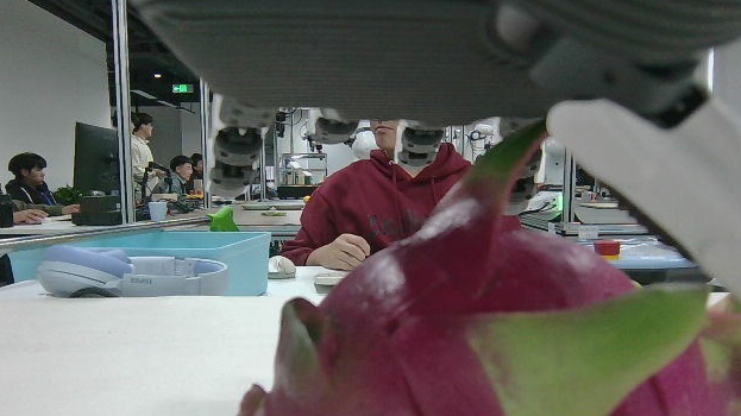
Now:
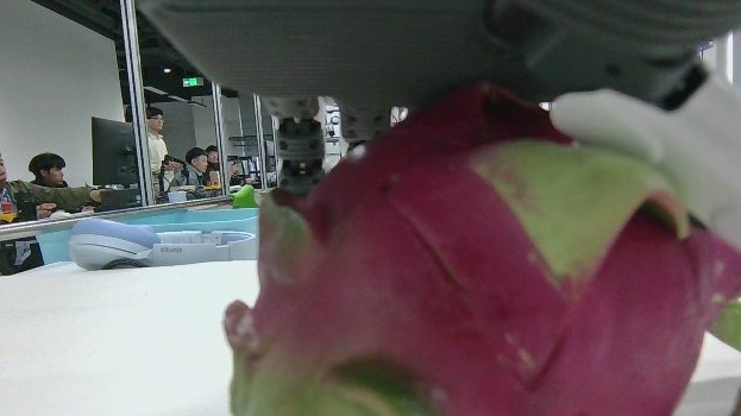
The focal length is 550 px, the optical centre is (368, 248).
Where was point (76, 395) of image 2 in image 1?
out of view
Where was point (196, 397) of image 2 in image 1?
out of view
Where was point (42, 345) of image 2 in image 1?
out of view
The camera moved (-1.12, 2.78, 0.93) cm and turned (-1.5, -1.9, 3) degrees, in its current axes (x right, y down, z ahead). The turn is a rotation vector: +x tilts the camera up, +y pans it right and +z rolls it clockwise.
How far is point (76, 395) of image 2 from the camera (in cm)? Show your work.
Same point in image 1: out of view, so can't triangulate
Estimated depth ~ 22.9 cm
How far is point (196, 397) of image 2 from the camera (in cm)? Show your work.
Same point in image 1: out of view, so can't triangulate
Estimated depth ~ 21.8 cm
